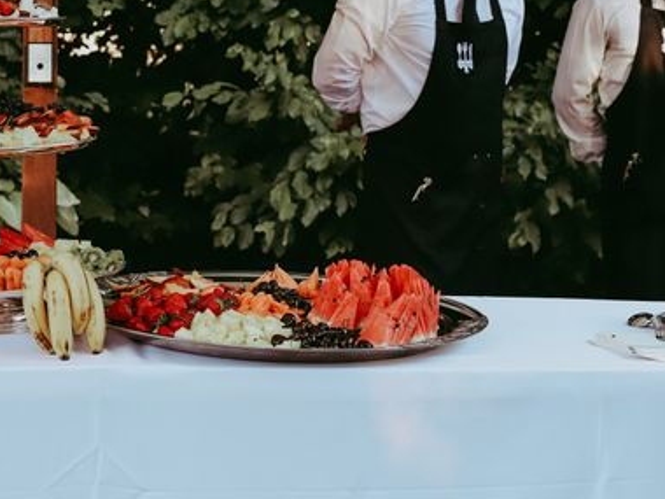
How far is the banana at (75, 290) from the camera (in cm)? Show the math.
Opposite edges: (57, 249), (83, 334)
Real size ≈ 13.9 cm
Size in pixels = sqrt((83 - 57)^2 + (334 - 249)^2) = 89 px
Focal length ≈ 2590 px
Distance = focal length * real size / size in pixels = 2590 * 13.9 / 89 = 404.5 cm
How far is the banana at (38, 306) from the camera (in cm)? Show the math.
Opposite edges: (38, 260), (44, 350)
Real size ≈ 14.0 cm
Size in pixels = sqrt((44 - 38)^2 + (350 - 260)^2) = 90 px
Distance = focal length * real size / size in pixels = 2590 * 14.0 / 90 = 402.9 cm
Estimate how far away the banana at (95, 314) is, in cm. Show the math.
Opposite edges: (95, 279), (92, 353)
Real size ≈ 11.5 cm
Size in pixels = sqrt((95 - 92)^2 + (353 - 279)^2) = 74 px
Distance = focal length * real size / size in pixels = 2590 * 11.5 / 74 = 402.5 cm
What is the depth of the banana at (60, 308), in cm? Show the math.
Opposite edges: (54, 268), (63, 358)
Real size ≈ 13.9 cm
Size in pixels = sqrt((63 - 54)^2 + (358 - 268)^2) = 90 px
Distance = focal length * real size / size in pixels = 2590 * 13.9 / 90 = 400.0 cm
